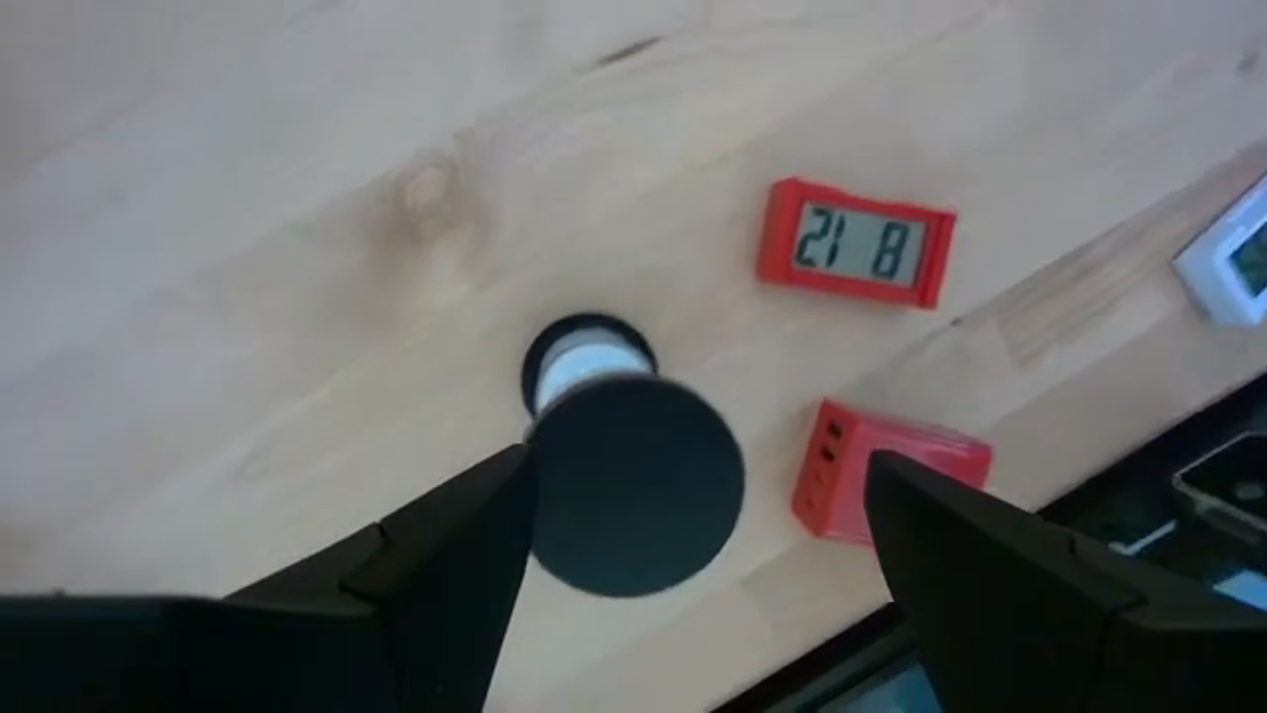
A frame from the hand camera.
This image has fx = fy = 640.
[INFO] true width of the red timer at pixel column 852, row 246: 1.3 inches
[INFO] the red timer at pixel column 852, row 246 longest visible dimension: 2.5 inches
[INFO] the red timer at pixel column 852, row 246 ↔ the red block at pixel column 852, row 432 distance: 2.5 inches
